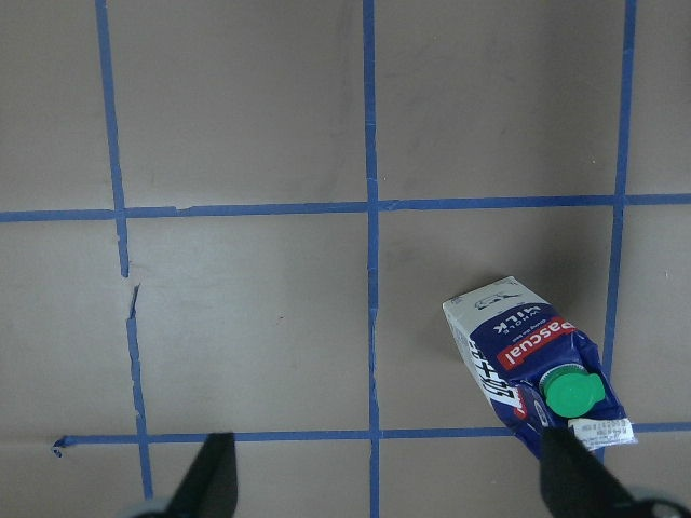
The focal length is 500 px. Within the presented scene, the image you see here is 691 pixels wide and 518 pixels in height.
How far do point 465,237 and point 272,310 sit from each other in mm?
204

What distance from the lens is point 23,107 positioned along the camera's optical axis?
0.464 m

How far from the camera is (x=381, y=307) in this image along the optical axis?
1.634ft

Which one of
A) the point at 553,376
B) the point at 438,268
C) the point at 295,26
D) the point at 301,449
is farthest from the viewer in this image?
the point at 301,449

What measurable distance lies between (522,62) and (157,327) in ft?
1.422

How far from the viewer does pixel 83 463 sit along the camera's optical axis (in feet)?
1.744

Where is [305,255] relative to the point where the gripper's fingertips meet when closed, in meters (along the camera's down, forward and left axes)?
(-0.060, 0.329, 0.057)

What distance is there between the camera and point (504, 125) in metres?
0.464

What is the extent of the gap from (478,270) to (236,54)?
30.5cm

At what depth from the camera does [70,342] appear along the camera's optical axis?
1.662ft

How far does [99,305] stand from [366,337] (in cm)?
26.9

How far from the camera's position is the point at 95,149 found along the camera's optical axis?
47.1cm

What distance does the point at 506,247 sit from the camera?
1.596 ft

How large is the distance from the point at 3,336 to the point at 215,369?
0.715 ft

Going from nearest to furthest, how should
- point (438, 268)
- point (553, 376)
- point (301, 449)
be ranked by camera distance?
point (553, 376)
point (438, 268)
point (301, 449)

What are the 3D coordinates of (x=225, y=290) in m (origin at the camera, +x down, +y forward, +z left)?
(0.035, 0.495, 0.126)

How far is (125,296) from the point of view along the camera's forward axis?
1.631 feet

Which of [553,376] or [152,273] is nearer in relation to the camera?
[553,376]

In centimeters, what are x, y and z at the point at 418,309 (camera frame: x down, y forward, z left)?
(5.4, 49.8, -6.6)

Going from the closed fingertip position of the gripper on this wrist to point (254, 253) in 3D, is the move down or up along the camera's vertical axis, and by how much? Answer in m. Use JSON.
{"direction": "up", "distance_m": 0.063}

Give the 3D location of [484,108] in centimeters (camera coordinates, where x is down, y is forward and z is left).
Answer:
(-13.6, 46.2, -12.2)

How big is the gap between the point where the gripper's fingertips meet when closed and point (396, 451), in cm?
39.7

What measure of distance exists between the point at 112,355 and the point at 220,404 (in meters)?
0.120

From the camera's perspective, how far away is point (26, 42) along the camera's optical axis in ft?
1.487

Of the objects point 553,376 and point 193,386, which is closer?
point 553,376

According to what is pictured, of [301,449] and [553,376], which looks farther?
[301,449]

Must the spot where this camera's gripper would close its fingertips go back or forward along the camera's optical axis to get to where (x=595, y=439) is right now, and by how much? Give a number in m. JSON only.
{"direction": "forward", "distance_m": 0.149}
